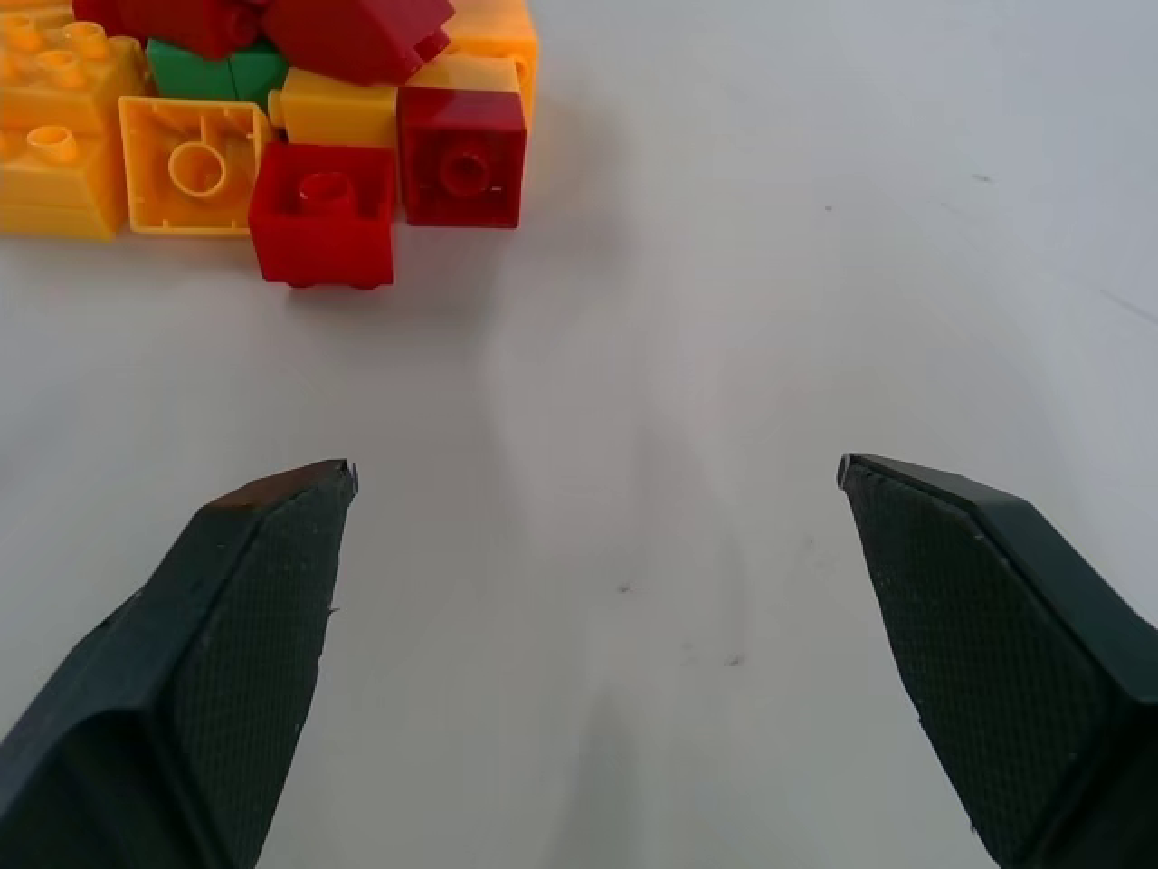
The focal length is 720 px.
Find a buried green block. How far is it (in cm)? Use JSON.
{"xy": [214, 71], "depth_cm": 16.9}
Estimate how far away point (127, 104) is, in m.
0.160
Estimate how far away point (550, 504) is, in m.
0.157
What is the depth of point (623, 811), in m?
0.125
